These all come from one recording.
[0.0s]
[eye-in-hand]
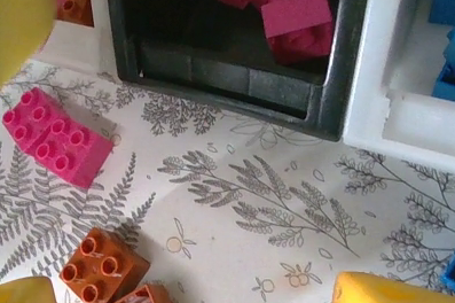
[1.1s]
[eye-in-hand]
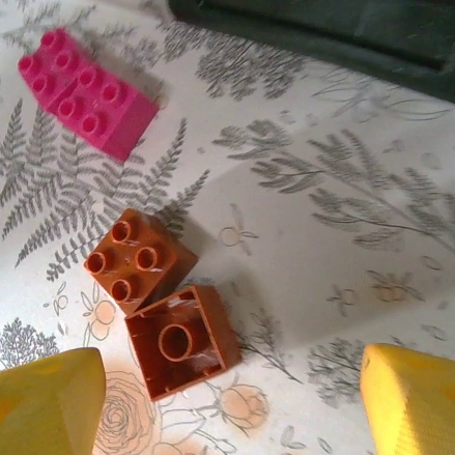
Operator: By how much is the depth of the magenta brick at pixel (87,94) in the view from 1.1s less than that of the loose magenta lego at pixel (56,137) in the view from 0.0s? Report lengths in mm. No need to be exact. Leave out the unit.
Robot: 79
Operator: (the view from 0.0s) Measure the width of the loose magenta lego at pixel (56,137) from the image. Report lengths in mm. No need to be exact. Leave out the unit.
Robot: 33
